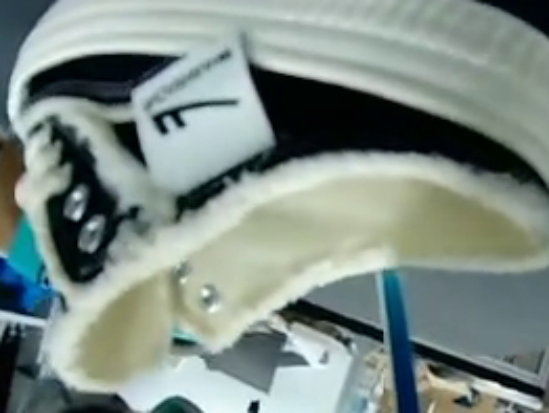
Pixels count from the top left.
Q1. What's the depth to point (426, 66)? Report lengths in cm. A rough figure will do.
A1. The camera is separated from point (426, 66) by 10 centimeters.

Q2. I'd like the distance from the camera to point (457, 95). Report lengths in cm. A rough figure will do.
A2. Point (457, 95) appears at a camera distance of 9 centimeters.

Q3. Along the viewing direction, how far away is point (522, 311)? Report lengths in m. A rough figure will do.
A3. From where the picture was taken, point (522, 311) is about 0.31 meters away.

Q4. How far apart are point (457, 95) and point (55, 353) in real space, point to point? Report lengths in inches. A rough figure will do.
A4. Point (457, 95) and point (55, 353) are 5 inches apart.

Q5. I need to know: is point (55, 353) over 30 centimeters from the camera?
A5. No.

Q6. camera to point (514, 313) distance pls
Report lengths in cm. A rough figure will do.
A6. Looking through the camera, point (514, 313) is about 32 centimeters away.

